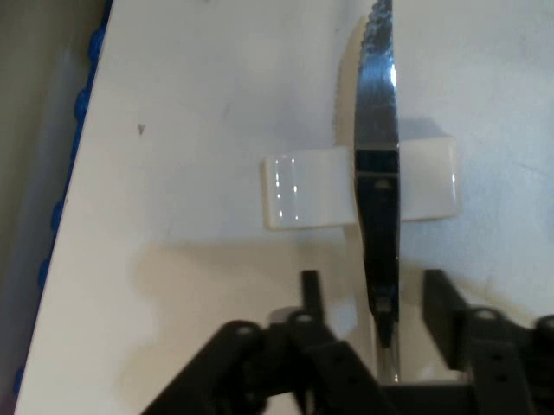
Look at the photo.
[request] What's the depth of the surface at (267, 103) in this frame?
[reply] Estimated at 8.9 inches.
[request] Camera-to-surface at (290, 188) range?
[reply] About 8.5 inches from the camera.
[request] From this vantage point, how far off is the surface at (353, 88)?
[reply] Maybe 8.7 inches.
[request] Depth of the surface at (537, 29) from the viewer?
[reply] It's about 8.3 inches away.
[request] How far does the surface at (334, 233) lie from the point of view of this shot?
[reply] Depth: 8.7 inches.
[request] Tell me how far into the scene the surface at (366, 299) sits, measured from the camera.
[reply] Its depth is about 8.5 inches.
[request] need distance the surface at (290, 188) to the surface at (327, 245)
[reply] I'd say 1.1 inches.
